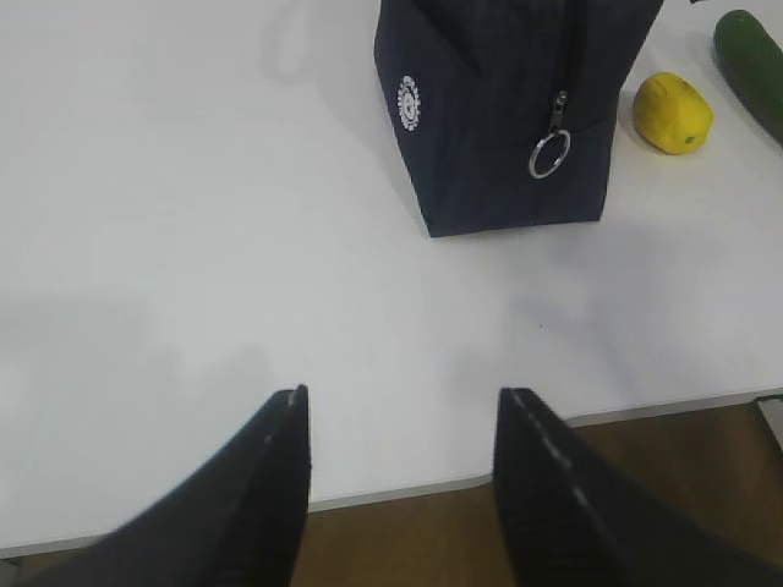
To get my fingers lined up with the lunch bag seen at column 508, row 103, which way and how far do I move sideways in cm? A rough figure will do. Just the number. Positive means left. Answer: -6
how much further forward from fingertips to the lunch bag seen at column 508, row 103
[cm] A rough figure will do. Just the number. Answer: 22
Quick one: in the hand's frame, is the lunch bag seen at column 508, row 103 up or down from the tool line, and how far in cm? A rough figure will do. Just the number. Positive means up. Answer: 4
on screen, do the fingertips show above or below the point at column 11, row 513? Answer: above
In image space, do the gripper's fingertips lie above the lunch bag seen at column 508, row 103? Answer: no
